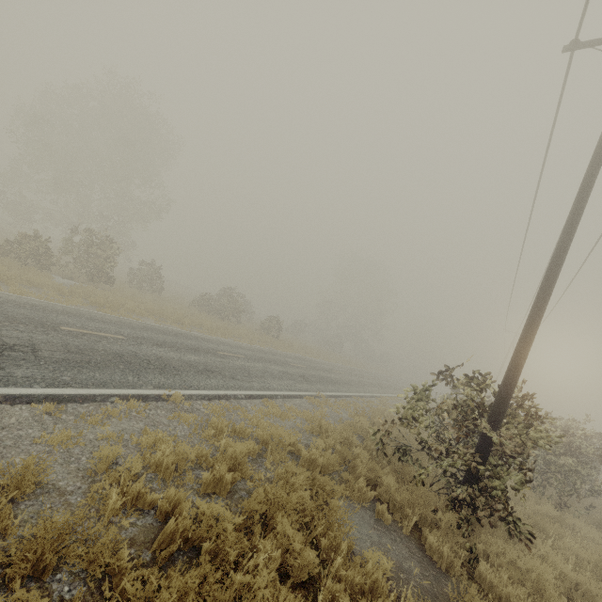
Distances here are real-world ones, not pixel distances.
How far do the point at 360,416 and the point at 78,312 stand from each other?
10.9m

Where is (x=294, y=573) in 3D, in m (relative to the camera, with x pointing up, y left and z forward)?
(-3.45, 0.08, 3.81)

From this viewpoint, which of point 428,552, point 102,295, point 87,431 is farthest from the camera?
point 102,295

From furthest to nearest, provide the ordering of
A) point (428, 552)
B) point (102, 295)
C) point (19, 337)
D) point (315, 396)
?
point (102, 295), point (315, 396), point (19, 337), point (428, 552)

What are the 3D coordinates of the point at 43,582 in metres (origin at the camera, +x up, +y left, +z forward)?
(-2.45, 2.24, 2.62)

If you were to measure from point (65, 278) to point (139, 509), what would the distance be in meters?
20.6

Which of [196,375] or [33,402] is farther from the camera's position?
[196,375]

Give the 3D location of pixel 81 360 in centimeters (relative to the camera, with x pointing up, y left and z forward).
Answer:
(-134, 495, 678)

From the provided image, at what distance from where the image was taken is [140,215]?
31453 millimetres

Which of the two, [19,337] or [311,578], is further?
[19,337]

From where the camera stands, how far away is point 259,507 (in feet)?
13.4

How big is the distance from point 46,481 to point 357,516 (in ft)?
17.1

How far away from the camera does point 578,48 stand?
7.57 meters

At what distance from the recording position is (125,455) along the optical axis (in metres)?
4.61

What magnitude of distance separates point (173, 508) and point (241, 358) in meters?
9.91

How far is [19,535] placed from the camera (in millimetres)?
2895

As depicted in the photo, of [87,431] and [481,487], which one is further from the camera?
[481,487]

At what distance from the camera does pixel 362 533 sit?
5438mm

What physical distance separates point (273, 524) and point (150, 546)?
5.54 feet

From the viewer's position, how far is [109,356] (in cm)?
769

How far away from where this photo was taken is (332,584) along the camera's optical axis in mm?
3766

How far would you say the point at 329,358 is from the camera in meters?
34.6

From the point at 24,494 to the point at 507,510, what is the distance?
747cm
